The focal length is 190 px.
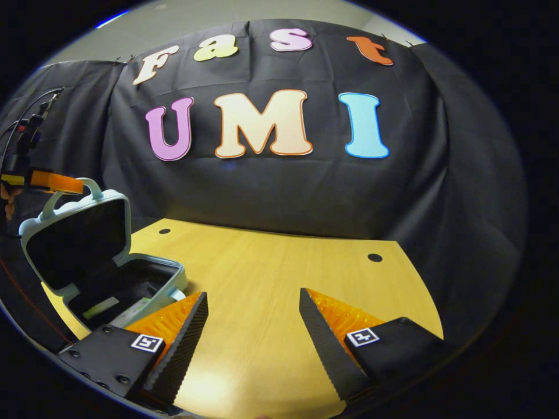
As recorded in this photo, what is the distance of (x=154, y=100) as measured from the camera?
58.0 cm

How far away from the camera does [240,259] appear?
55.8 cm

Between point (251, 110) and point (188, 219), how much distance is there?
606 millimetres

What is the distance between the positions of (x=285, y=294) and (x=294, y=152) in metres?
0.524

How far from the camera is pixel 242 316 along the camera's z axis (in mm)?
341

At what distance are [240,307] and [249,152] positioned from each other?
58.0 cm

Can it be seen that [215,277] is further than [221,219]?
No

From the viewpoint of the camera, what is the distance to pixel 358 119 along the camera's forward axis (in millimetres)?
582

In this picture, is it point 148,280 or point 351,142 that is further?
point 351,142

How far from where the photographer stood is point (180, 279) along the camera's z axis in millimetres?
369

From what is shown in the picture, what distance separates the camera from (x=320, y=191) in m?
0.679

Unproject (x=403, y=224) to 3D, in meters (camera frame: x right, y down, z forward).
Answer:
(0.547, 0.067, 0.685)

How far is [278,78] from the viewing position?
1.854 ft

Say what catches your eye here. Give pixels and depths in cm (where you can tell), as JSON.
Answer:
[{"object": "pale suitcase", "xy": [169, 277]}, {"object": "yellow wooden table", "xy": [279, 273], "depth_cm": 50.5}]

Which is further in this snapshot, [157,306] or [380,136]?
[380,136]

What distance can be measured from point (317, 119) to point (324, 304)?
673 millimetres

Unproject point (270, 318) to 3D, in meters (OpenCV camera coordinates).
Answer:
(-0.010, 0.270, 0.343)

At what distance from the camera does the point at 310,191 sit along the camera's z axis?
684 millimetres
